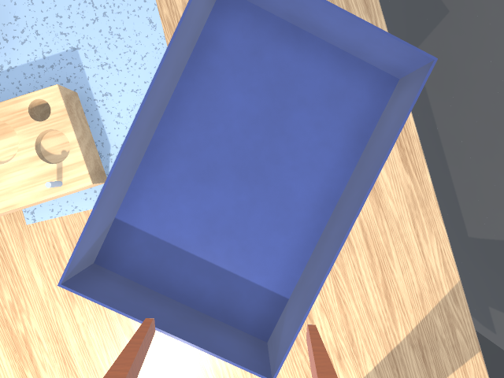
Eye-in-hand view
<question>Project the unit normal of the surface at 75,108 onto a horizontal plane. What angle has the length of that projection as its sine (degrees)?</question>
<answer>90°</answer>
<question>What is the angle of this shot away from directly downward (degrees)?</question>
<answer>4°</answer>
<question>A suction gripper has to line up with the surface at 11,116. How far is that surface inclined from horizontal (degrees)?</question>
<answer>0°</answer>
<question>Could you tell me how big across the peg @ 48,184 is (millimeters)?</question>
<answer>6 millimeters</answer>
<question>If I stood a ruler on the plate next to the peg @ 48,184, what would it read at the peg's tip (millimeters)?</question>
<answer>22 millimeters</answer>
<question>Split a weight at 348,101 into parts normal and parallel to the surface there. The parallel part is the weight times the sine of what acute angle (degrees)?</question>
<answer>0°</answer>
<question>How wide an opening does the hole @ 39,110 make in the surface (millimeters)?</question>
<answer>24 millimeters</answer>
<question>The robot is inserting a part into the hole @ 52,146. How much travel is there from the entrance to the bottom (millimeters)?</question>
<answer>10 millimeters</answer>
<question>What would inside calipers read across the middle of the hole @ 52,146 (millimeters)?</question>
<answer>38 millimeters</answer>
